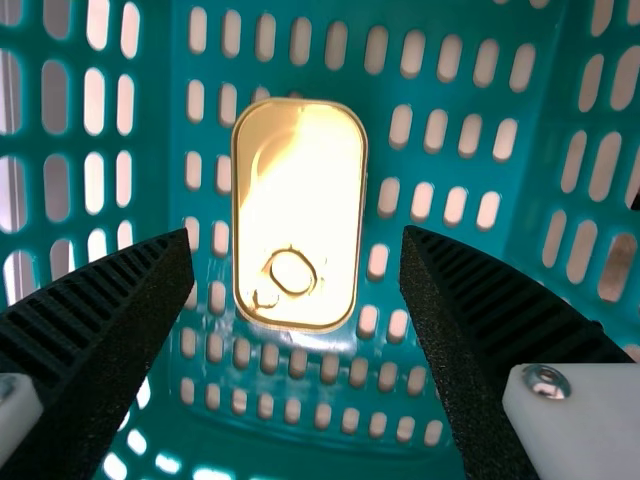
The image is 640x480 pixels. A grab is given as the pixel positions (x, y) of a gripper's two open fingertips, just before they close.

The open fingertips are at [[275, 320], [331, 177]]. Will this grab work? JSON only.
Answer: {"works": false, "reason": "finger_hits_object"}

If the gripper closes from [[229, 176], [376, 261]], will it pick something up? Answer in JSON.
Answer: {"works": true}

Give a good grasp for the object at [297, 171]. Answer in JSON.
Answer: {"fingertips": [[228, 203], [384, 214]]}

